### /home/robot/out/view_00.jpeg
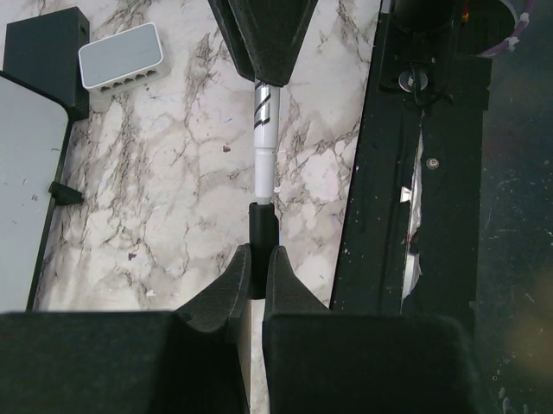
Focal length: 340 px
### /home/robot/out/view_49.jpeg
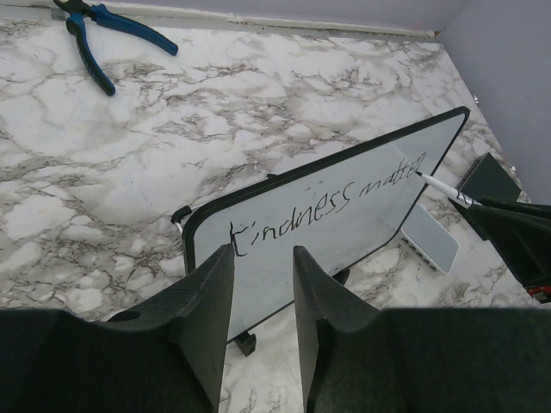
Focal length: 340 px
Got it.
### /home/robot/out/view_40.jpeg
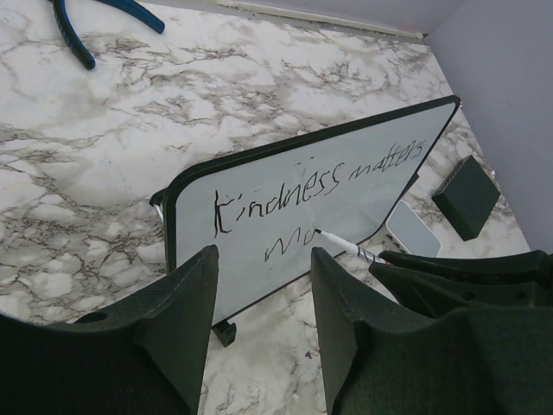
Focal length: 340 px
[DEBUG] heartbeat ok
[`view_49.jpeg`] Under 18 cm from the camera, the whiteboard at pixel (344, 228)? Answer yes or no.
No.
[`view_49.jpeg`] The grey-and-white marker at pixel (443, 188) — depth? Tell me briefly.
I'd estimate 33.4 cm.
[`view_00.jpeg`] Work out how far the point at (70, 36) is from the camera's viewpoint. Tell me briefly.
The depth is 42.3 cm.
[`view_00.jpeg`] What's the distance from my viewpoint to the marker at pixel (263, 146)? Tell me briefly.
13.5 cm, roughly.
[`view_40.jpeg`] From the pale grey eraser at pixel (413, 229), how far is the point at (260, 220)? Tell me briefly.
34.9 cm
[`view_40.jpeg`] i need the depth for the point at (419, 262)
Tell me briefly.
Estimated at 28.2 cm.
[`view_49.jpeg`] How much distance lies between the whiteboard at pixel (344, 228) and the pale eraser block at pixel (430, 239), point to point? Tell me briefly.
About 24.9 cm, straight-line.
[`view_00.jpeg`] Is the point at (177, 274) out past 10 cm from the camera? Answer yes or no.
Yes.
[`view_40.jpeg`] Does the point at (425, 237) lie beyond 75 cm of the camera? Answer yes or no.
No.
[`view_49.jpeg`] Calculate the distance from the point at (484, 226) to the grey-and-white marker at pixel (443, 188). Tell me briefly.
Somewhere around 5.1 cm.
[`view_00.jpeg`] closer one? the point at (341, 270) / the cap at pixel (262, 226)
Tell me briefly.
Closer: the cap at pixel (262, 226)
